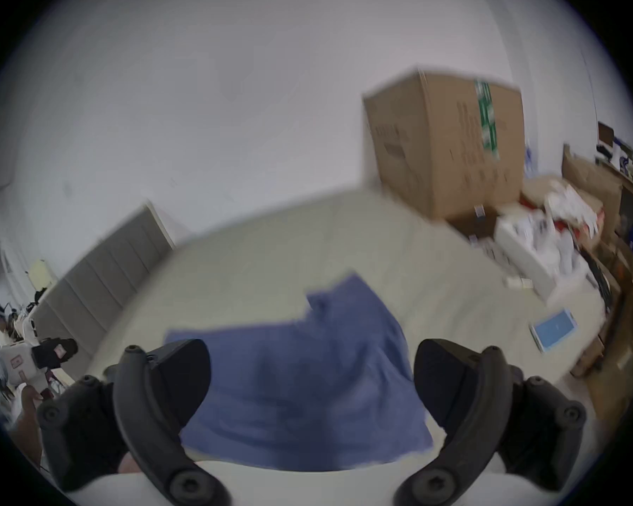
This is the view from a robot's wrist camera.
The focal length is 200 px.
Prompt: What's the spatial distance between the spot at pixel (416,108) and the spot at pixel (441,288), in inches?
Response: Somewhere around 22 in.

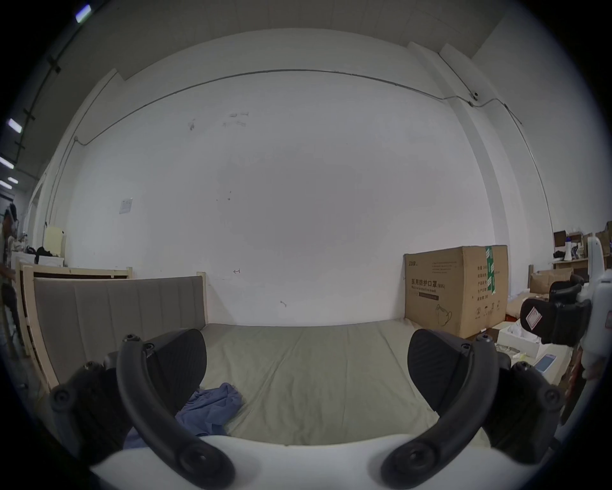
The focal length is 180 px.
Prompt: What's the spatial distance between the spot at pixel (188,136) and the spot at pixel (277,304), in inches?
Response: Somewhere around 71 in.

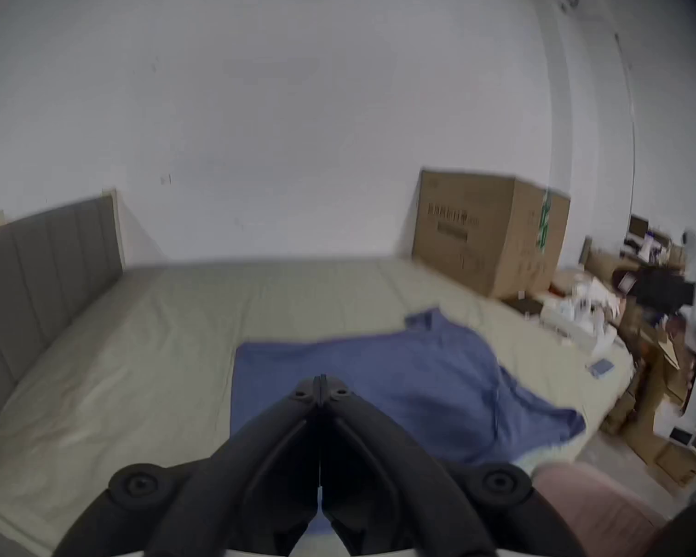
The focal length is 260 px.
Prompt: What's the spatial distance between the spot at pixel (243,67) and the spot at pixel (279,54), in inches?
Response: Somewhere around 7 in.

